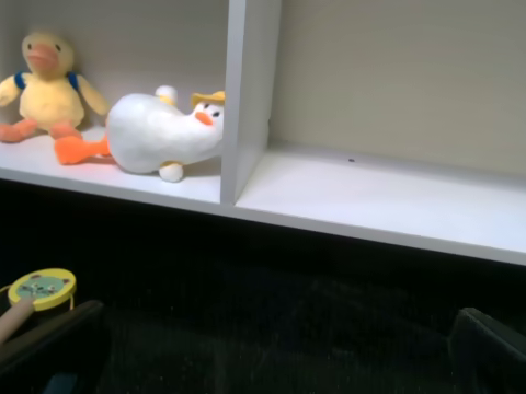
[request] fingertips—the drum at (36, 290) distance in millimetres? Just the number.
[reply] 295
[request] In the approach direction, what's the distance between the fingertips and the bird at (157, 130) in millimetres? Just the number.
[reply] 244
[request] need to line the fingers up with the duck at (42, 89), which way, left or right?
[reply] left
[request] If you want to line up with the bird at (157, 130), is it a left or a right move?
[reply] left
[request] What's the approach distance from the fingertips to the duck at (42, 89) in millimetres? Just the number.
[reply] 331
